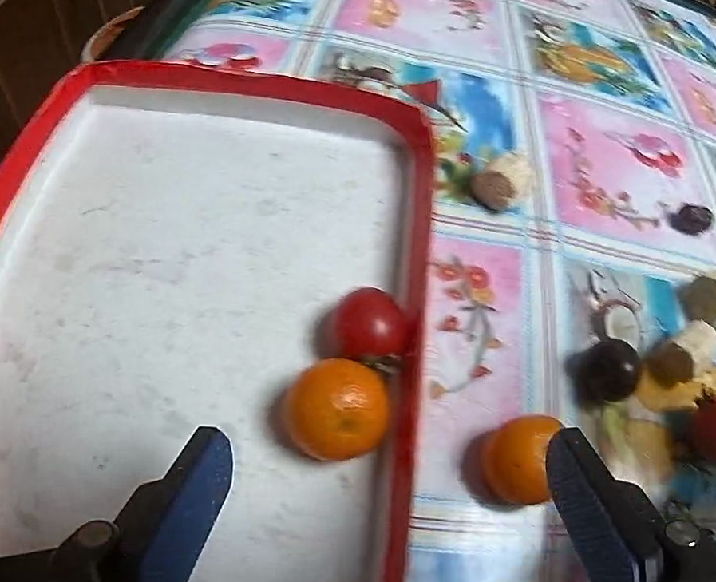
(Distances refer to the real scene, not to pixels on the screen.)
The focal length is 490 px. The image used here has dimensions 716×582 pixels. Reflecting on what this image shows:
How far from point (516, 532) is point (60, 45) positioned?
1360 millimetres

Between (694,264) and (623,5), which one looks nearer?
(694,264)

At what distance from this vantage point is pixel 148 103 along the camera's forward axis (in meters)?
0.243

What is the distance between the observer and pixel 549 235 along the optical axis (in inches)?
9.27

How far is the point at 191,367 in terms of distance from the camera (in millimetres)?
180

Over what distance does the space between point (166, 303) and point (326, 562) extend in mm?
118

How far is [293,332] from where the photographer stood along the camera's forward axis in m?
0.192

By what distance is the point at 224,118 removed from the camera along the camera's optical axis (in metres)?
0.249

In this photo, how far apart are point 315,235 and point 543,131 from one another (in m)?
0.163

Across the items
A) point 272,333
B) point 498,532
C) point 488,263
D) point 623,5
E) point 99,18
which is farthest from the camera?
point 99,18

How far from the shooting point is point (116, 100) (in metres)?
0.241

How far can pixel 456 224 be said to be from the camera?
0.236 meters

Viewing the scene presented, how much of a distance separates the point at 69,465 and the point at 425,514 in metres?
0.135

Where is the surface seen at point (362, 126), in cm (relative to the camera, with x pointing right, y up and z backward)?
(0.2, 8.6, -24.8)

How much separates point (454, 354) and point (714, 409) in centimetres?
12.1

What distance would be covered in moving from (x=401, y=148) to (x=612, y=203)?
126 mm

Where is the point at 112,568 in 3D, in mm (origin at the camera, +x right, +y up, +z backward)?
(-44, -48, -69)

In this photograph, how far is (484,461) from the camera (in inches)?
6.52

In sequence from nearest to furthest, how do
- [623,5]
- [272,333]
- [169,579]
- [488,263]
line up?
1. [169,579]
2. [272,333]
3. [488,263]
4. [623,5]

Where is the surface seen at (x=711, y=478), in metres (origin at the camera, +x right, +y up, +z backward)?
(0.165, -0.088, -0.175)

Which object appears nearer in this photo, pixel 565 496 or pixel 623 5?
pixel 565 496

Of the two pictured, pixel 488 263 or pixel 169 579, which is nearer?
pixel 169 579

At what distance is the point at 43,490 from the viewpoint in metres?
0.147
